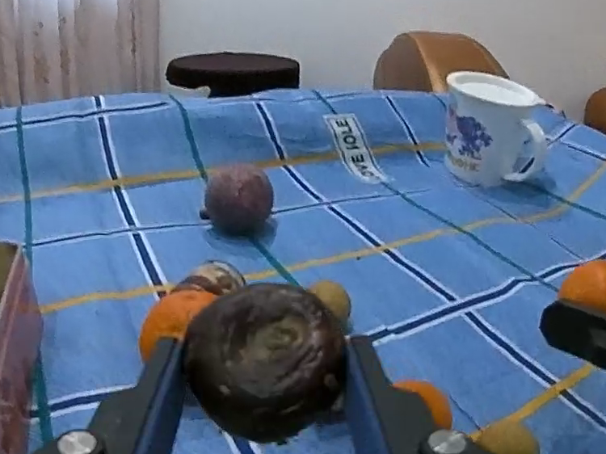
- To reach where the dark brown round fruit at (266, 349) sits, must the white mug move closer to the camera or farther from the camera?
= closer
- Is the dark brown round fruit at (266, 349) less broad than 23 mm?
= nope
- Find the dark brown round fruit at (266, 349) in the image. Is the white mug to the right or left of it?
= right
- To head to the white mug, should the dark brown round fruit at (266, 349) move down or up in the image?
= up
